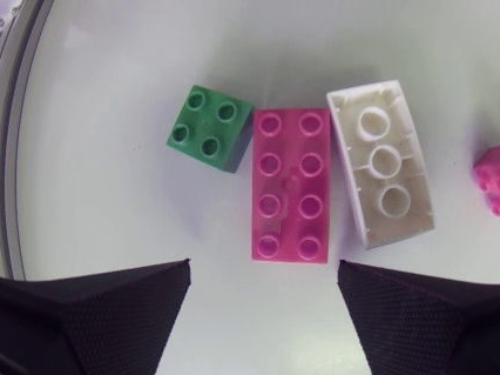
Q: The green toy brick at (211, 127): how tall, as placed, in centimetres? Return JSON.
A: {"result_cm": 2.2}
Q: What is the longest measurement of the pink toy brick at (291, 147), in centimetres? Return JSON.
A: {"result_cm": 6.0}
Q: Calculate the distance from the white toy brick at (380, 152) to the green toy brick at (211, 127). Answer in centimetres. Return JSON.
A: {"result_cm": 7.1}
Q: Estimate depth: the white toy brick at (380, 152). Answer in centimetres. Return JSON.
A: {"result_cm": 9.7}
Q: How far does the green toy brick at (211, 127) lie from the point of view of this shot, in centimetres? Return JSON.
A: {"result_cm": 11.2}
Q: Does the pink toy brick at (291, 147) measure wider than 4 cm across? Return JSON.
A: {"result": false}
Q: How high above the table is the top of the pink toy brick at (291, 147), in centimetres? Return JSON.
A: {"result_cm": 2.3}
